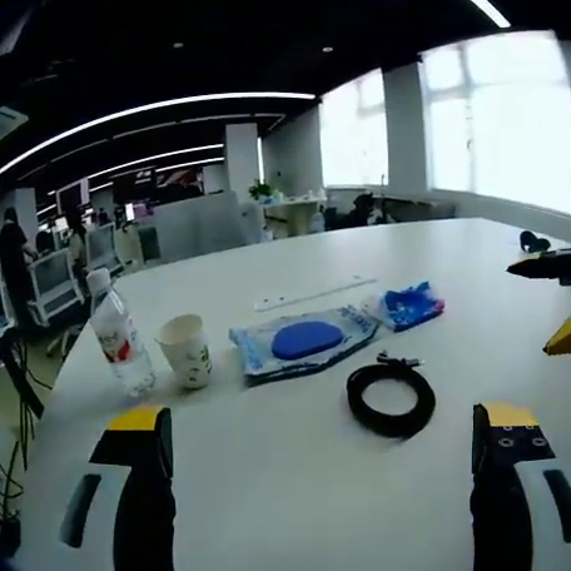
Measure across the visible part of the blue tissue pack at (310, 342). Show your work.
Physical span: about 20.0 cm
Endpoints: (242, 355), (376, 330)
Apparent span = sqrt((376 - 242)^2 + (355 - 330)^2) = 136 px
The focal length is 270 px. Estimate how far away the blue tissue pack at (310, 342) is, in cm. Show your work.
Distance = focal length * physical span / apparent span = 270 * 20.0 / 136 = 39.7 cm
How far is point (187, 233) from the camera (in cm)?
114.7
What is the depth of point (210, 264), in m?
0.854
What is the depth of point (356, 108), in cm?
317.0
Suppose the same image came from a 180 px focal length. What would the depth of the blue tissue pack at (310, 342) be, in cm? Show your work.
Distance = focal length * physical span / apparent span = 180 * 20.0 / 136 = 26.5 cm
